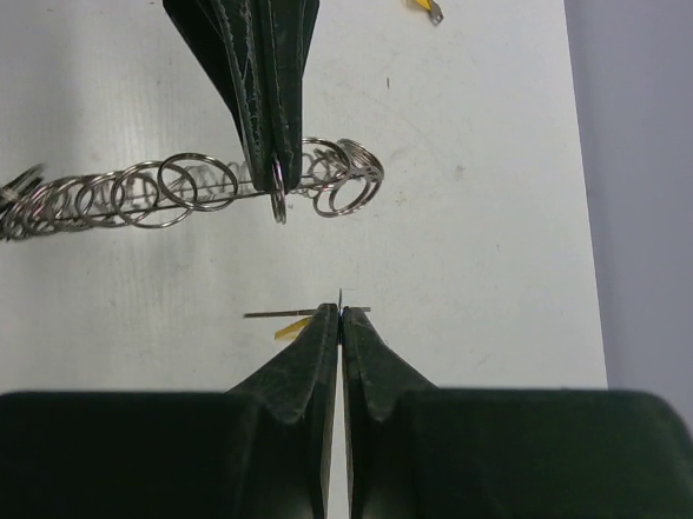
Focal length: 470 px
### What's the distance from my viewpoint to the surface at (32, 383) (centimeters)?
29.9 cm.

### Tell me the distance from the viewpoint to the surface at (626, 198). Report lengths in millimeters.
637 mm.

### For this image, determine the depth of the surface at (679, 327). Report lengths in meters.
0.582 m.

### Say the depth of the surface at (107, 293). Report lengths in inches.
12.9 in.

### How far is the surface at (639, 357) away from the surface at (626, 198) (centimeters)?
21.9 cm.

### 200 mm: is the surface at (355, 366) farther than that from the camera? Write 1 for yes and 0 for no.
0

